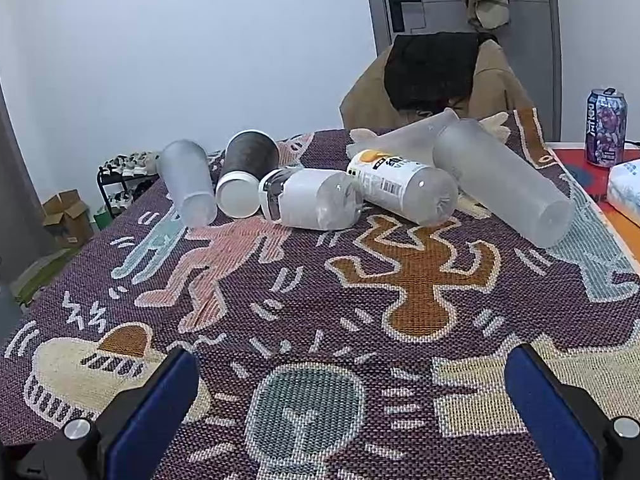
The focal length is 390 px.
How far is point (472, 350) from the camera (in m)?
0.26
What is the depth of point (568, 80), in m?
1.51
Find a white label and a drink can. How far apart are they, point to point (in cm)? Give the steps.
White label: at (382, 175), depth: about 41.6 cm
Drink can: at (608, 106), depth: about 43.7 cm
Difference across the image: about 34.8 cm
Depth difference = 43.7 - 41.6 = 2.1 cm
Straight-line distance = sqrt(difference across the image^2 + depth difference^2) = sqrt(34.8^2 + 2.1^2) = 34.9 cm
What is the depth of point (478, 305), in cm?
29.6
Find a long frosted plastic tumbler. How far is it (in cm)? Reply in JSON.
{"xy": [484, 166], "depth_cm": 39.7}
